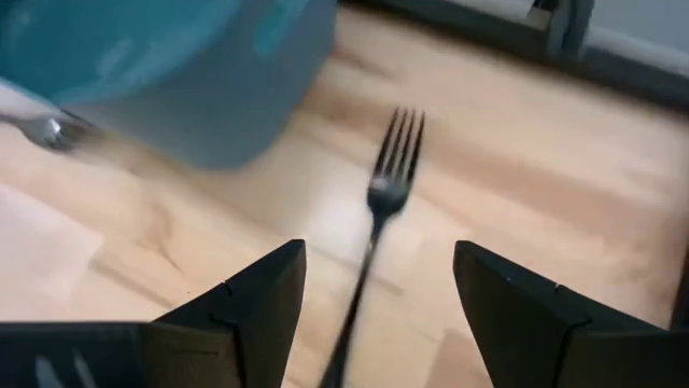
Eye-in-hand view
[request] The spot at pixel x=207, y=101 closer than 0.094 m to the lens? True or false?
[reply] False.
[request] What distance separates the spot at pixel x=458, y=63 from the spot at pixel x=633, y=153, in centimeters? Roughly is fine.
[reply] 12 cm.
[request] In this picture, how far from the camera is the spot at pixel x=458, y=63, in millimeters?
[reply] 244 mm.
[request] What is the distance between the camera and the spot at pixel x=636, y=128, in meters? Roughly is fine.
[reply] 0.22 m.
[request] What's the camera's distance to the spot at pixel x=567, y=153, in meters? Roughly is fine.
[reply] 0.22 m.
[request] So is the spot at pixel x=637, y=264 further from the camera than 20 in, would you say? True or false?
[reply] False.
